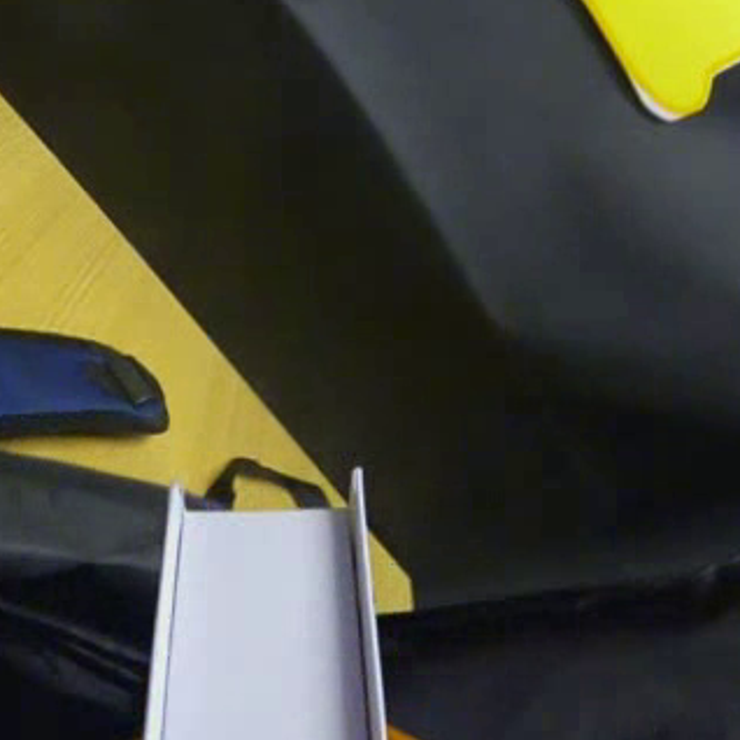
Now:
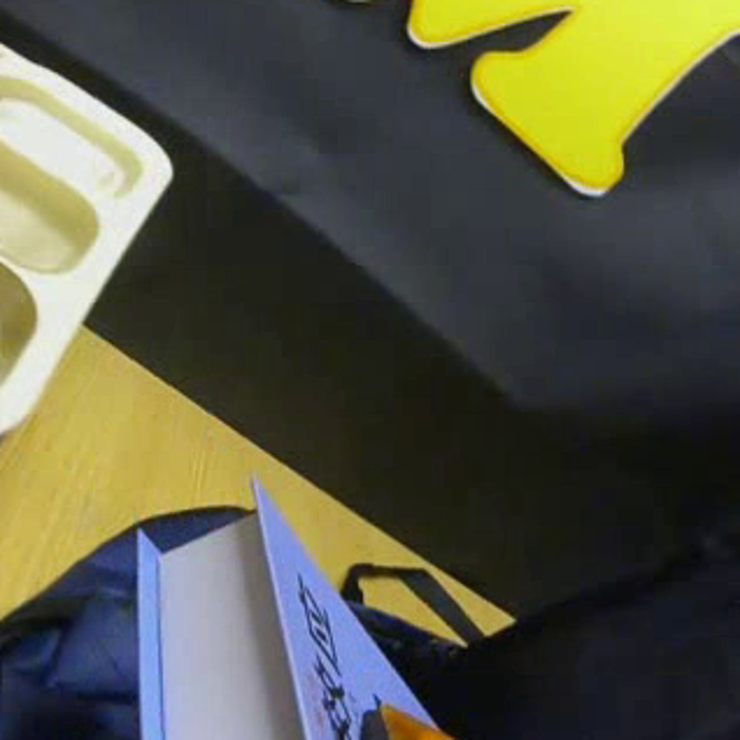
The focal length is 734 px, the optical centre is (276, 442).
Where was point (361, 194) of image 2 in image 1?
[386, 25]
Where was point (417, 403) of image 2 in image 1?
[366, 291]
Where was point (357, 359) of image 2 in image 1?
[312, 218]
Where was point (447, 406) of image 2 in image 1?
[401, 304]
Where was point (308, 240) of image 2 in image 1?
[301, 61]
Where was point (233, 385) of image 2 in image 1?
[156, 213]
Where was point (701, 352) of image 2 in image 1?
[718, 336]
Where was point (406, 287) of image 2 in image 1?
[400, 148]
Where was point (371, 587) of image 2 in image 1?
[246, 491]
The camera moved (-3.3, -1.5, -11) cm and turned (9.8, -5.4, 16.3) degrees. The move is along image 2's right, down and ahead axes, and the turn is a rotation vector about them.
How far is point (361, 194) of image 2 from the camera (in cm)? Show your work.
Same point in image 1: (386, 25)
Lens distortion: too large to triangulate
Depth ≈ 50.0 cm
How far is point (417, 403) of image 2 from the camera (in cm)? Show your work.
Same point in image 1: (366, 291)
Lens distortion: too large to triangulate
Depth ≈ 58.6 cm
